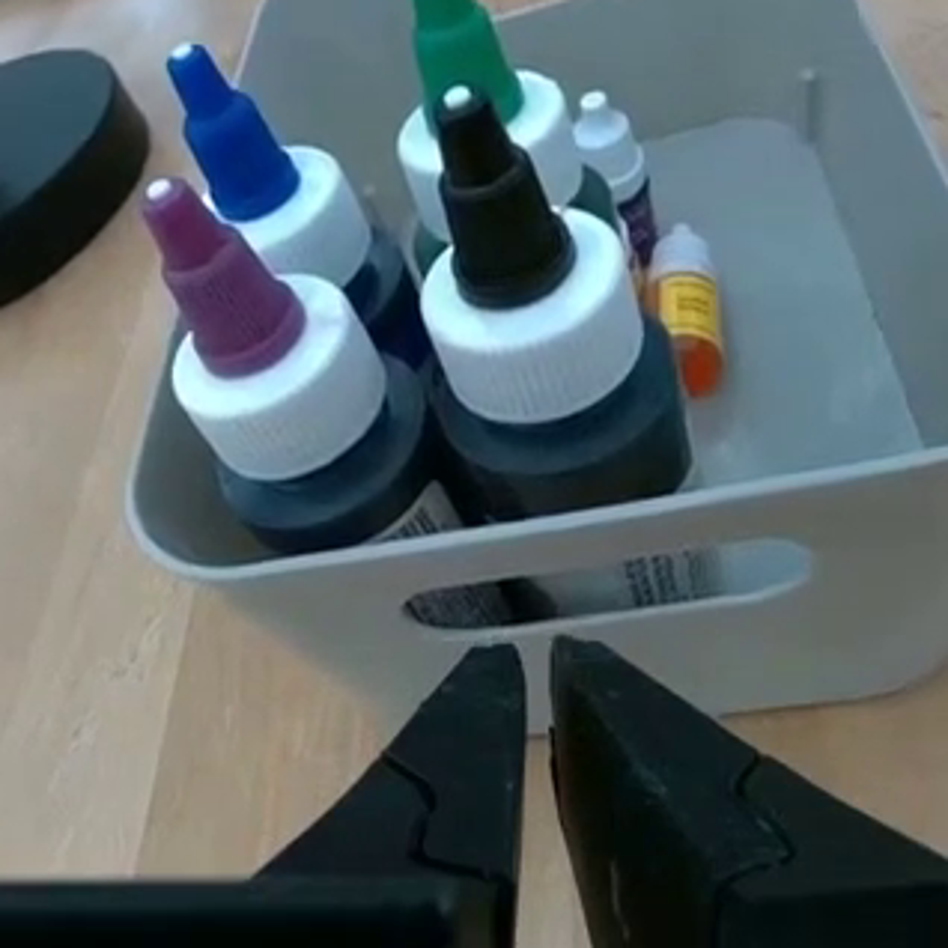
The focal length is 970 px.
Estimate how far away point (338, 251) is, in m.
0.155
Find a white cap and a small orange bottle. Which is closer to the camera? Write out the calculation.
White cap: at (281, 415), depth: about 12.9 cm
Small orange bottle: at (684, 275), depth: about 23.1 cm
Depths: 12.9 < 23.1
Closer to the camera: white cap
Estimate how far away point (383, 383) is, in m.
0.140
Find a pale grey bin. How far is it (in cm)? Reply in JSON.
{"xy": [910, 383], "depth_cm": 20.5}
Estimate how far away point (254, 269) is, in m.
0.125
